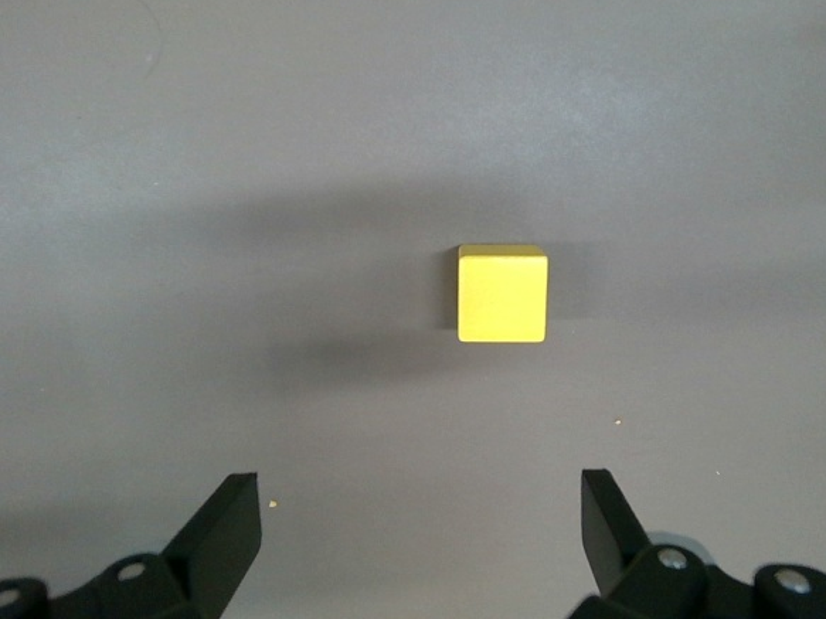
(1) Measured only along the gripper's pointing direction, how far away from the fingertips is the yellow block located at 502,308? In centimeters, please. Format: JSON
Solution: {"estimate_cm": 15}
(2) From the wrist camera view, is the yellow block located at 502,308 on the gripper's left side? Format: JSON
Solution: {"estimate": false}
